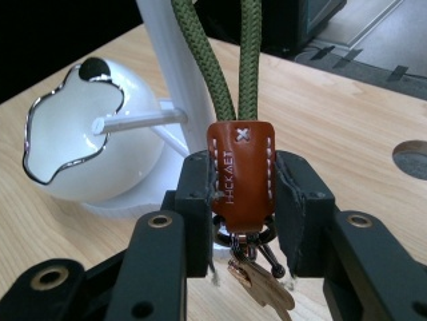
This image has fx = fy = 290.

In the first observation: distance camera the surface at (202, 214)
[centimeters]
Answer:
Approximately 7.4 centimetres.
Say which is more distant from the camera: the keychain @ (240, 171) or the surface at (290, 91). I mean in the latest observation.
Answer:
That's the surface at (290, 91).
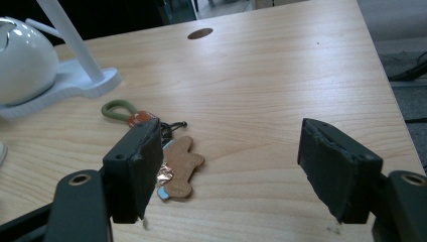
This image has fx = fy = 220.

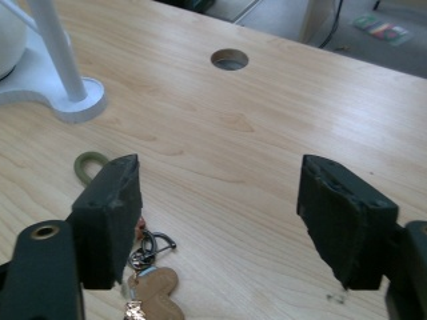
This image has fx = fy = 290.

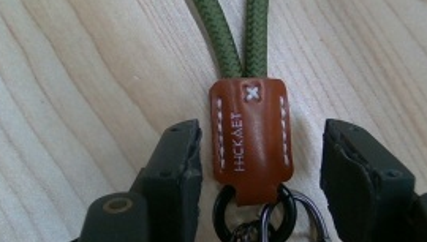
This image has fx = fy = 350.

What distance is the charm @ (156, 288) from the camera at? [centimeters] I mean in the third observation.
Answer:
I'd say 20.0 centimetres.
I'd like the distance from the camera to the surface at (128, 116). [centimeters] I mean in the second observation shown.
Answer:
The camera is 23.8 centimetres from the surface at (128, 116).
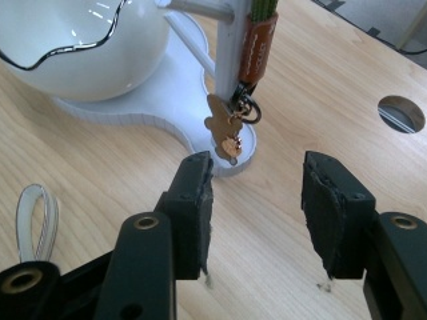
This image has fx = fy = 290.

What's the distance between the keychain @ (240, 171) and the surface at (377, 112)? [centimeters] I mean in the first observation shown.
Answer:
About 28.6 centimetres.
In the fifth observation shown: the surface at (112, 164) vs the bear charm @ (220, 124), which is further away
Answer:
The surface at (112, 164), I'd say.
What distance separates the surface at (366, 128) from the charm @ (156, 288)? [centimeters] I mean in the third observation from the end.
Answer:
Roughly 25.6 centimetres in a straight line.
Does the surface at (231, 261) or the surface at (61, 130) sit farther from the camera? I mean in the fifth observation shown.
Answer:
The surface at (61, 130) is farther.
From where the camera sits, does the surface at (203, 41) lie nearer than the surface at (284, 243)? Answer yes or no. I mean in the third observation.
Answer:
no
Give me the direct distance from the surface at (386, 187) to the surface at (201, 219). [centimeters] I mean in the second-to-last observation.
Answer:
About 6.7 centimetres apart.
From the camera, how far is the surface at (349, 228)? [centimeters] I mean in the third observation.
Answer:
That's 7.4 centimetres.
